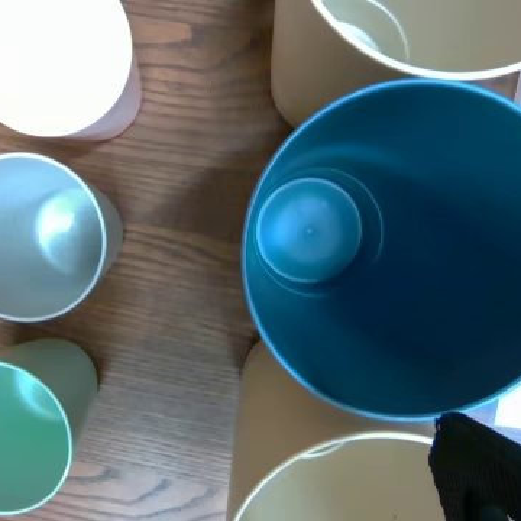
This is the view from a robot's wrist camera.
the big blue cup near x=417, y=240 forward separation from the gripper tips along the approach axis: 128 mm
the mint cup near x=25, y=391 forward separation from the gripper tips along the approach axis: 165 mm
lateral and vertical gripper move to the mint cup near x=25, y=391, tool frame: left by 117 mm, down by 137 mm
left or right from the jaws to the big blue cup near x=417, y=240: right
